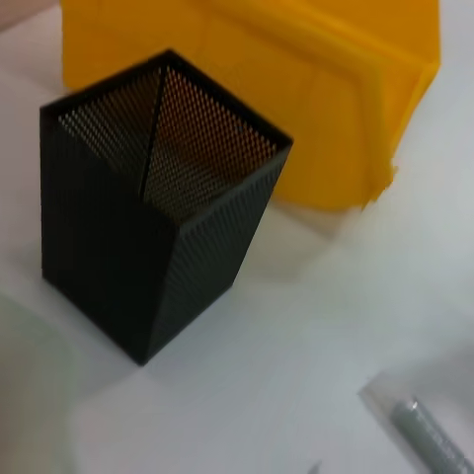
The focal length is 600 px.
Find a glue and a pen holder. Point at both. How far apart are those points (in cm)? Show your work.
Glue: at (432, 434), depth ≈ 29.2 cm
Pen holder: at (149, 237), depth ≈ 22.0 cm
Difference in the image plane ≈ 15.7 cm
Depth difference = 29.2 − 22.0 = 7.2 cm
Straight-line distance = √(difference in the image plane² + depth difference²) = √(15.7² + 7.2²) = 17.3 cm
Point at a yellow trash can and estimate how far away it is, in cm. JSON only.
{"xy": [302, 89], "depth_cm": 31.2}
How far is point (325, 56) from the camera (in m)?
0.29
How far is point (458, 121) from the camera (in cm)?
48.2
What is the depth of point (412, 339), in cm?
33.7
